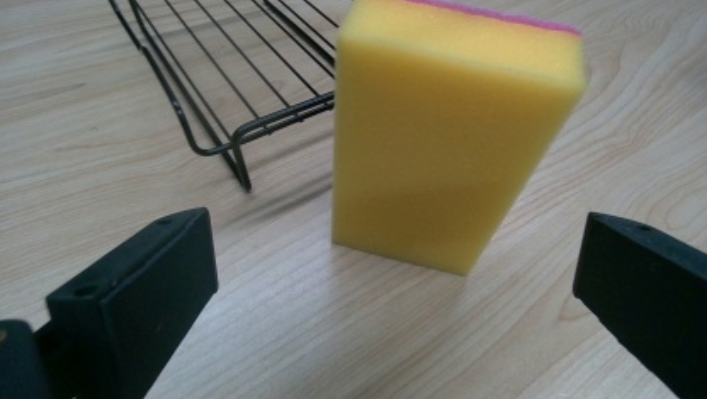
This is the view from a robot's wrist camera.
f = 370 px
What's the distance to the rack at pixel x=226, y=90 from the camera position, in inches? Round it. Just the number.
10
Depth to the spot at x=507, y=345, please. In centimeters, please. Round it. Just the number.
16
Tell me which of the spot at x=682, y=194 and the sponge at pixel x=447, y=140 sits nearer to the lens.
sponge at pixel x=447, y=140
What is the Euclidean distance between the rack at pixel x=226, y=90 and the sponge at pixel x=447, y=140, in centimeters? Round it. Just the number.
19
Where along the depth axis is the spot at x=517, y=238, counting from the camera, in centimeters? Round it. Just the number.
20
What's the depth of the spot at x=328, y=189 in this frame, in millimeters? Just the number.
207
